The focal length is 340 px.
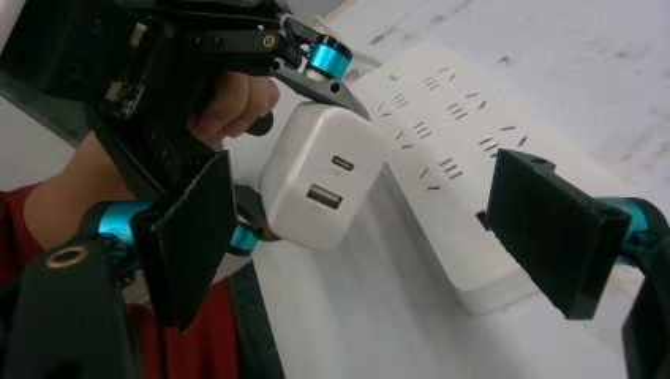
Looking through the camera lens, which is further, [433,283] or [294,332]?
[294,332]

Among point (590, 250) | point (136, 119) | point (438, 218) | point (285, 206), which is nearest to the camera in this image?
point (590, 250)

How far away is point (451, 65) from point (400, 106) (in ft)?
0.163

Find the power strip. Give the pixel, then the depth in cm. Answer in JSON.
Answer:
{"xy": [451, 149], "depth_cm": 20.7}

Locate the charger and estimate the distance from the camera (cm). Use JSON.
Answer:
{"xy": [324, 185], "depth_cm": 11.9}

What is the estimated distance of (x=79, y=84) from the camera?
14.3 centimetres

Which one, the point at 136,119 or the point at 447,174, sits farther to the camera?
the point at 447,174

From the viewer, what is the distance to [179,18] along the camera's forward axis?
152mm

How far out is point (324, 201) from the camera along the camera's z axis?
0.121 meters

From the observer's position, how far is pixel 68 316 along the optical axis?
0.053 m

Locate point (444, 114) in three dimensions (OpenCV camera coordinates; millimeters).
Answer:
(73, -50, 228)

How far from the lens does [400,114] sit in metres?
0.250

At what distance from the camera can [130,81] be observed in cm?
15.4

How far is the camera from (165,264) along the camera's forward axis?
0.071 m

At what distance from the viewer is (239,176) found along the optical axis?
35.8 centimetres

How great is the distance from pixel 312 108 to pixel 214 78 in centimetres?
8.3

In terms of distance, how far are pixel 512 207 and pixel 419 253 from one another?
113 millimetres

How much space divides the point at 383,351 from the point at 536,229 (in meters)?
0.122

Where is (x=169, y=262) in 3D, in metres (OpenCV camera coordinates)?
(-0.035, 0.016, 0.072)
